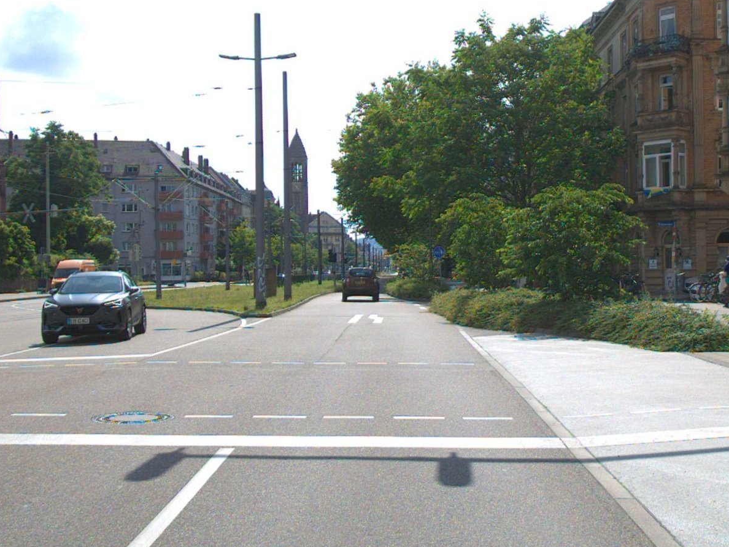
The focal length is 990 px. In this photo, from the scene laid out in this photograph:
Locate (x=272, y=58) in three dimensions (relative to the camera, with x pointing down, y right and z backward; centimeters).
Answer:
(-711, -318, -3461)

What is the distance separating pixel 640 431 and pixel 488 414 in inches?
70.2

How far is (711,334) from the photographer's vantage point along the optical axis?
1622 centimetres

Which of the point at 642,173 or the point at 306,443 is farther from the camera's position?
the point at 642,173

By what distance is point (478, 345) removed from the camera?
1978 centimetres

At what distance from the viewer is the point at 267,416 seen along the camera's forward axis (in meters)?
10.1

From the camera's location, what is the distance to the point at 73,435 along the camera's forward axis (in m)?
9.07

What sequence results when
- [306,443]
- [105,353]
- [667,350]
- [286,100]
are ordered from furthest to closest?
1. [286,100]
2. [105,353]
3. [667,350]
4. [306,443]

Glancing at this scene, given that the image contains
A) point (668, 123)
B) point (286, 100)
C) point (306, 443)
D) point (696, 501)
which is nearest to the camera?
point (696, 501)

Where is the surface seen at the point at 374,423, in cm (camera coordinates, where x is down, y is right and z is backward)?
(138, 10, -954)

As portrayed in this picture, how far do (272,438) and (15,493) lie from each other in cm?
252

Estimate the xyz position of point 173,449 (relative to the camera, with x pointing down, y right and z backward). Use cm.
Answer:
(138, -157, -831)

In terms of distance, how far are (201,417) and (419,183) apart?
46.9 meters

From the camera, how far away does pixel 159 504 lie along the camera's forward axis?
21.1ft

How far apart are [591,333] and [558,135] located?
3735 centimetres

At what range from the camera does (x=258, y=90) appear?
113ft

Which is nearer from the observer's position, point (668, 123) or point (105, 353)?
point (105, 353)

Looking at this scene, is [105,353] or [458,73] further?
[458,73]

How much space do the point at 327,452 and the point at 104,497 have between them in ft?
6.61

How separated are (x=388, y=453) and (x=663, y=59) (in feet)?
150

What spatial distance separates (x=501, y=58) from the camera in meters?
56.9

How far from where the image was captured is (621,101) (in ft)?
189

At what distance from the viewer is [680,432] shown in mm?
8590
